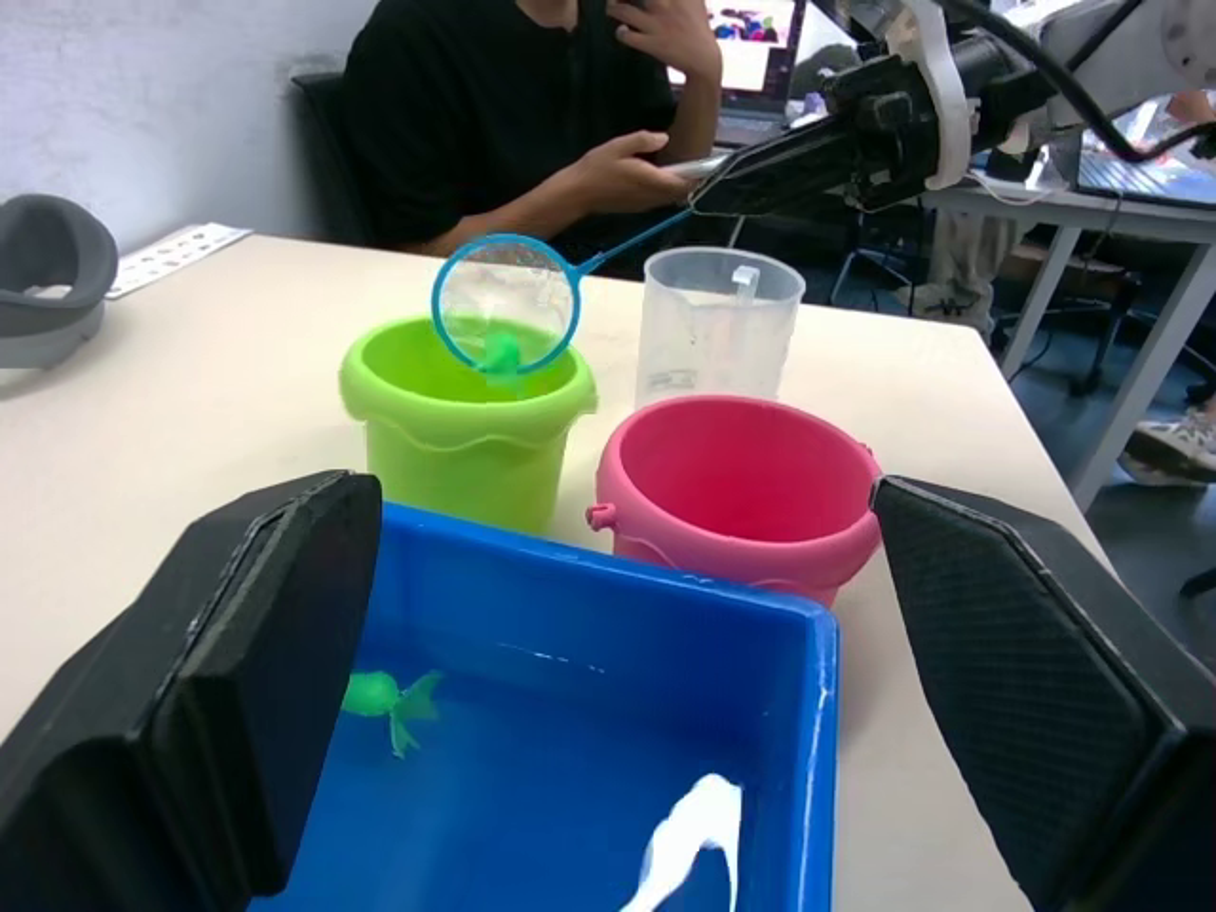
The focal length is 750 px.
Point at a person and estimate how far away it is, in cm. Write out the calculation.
Position in the image: (534, 114)
Opposite edges: (342, 128), (717, 128)
Apparent size = 717 - 342 = 375 px
Physical size ≈ 44.9 cm
Depth = focal length · physical size / apparent size = 750 · 44.9 / 375 = 89.8 cm
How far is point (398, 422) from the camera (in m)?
0.311
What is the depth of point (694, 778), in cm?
25.6
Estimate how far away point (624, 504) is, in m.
0.280
